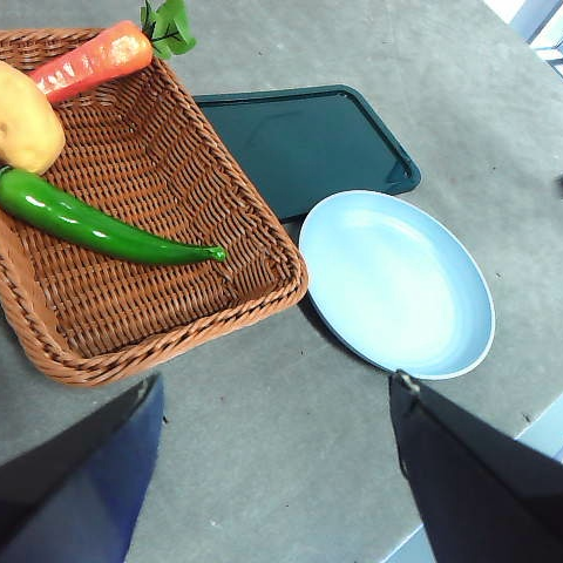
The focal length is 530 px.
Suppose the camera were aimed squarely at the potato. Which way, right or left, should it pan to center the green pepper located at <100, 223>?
right
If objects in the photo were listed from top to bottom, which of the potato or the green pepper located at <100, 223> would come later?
the green pepper
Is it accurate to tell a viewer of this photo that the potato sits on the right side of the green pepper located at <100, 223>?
no
